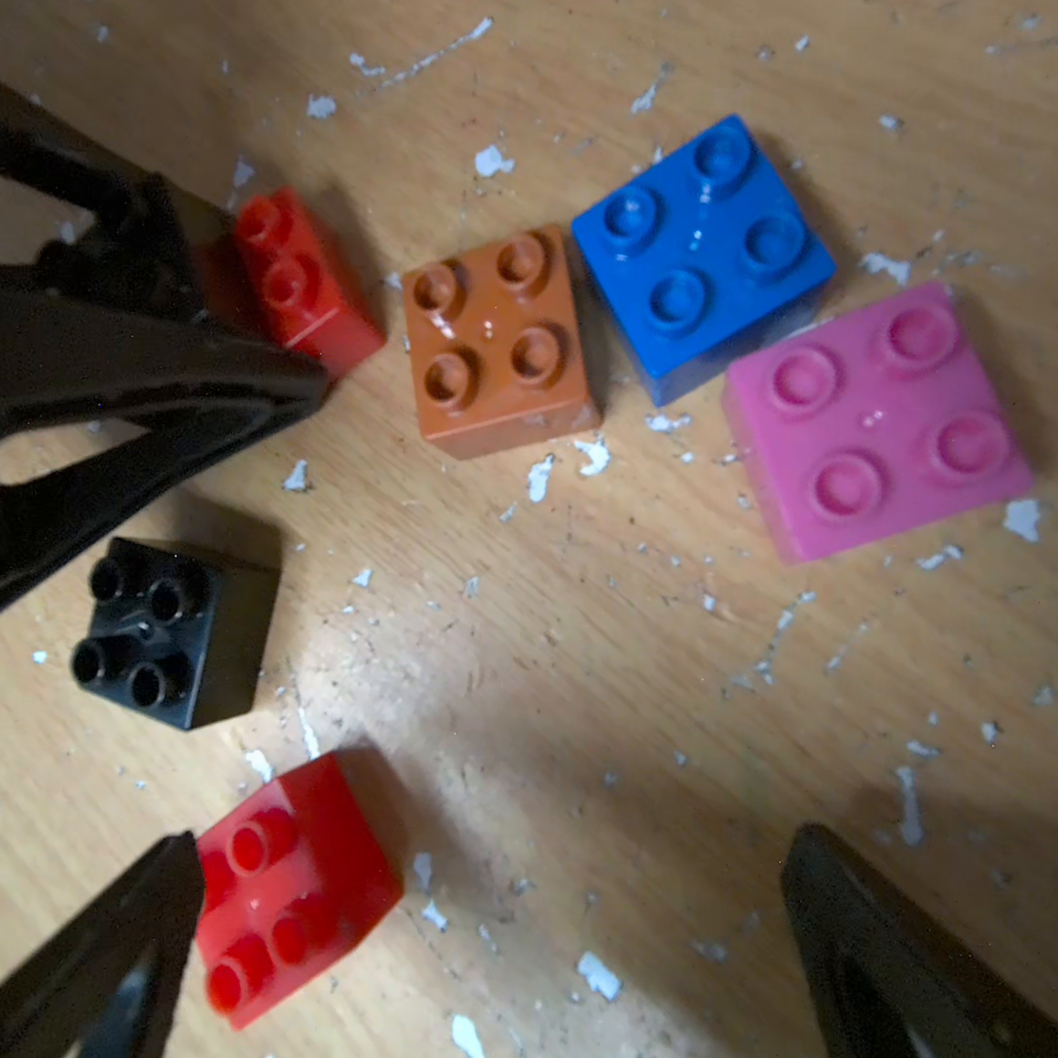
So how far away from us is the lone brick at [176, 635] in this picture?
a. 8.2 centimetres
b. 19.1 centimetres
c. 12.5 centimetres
c

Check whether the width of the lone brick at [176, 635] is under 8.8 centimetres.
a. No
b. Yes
b

